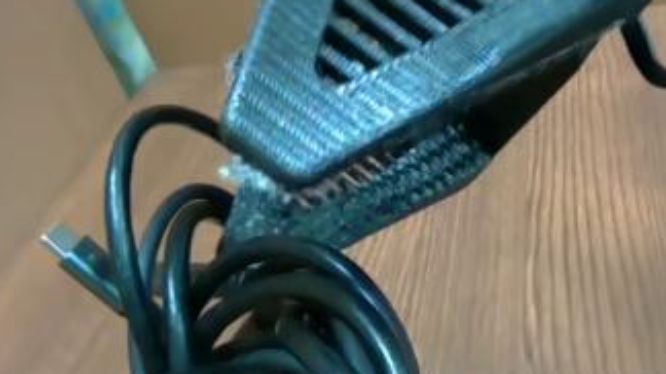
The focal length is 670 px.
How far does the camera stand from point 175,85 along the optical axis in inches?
36.65

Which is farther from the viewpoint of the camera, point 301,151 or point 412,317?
point 412,317

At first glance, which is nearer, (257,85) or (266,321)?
(257,85)

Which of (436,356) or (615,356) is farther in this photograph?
(436,356)

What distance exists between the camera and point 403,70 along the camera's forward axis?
0.096 meters

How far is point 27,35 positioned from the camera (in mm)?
786

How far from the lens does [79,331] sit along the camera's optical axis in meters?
0.613

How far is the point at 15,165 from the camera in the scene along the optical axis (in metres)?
0.756

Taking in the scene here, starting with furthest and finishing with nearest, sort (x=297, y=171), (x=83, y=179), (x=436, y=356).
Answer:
(x=83, y=179), (x=436, y=356), (x=297, y=171)

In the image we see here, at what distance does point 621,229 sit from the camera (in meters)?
0.504

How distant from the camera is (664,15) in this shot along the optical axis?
71.5 cm

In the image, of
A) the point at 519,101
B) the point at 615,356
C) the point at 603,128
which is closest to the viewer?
the point at 519,101

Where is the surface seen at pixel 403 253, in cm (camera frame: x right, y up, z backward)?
(6.1, -5.6, -55.8)

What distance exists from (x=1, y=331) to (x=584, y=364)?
20.55 inches

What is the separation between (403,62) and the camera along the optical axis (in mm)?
96

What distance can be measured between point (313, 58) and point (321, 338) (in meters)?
0.043

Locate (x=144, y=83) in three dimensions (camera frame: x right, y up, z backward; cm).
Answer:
(-25.5, 14.2, -96.3)

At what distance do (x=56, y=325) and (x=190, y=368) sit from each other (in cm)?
56.9

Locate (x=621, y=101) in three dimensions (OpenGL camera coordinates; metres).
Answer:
(0.280, 0.083, -0.622)

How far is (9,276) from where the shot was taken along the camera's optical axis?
0.710 metres

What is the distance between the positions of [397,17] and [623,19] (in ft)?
0.119

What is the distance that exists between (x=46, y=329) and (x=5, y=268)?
0.432 ft
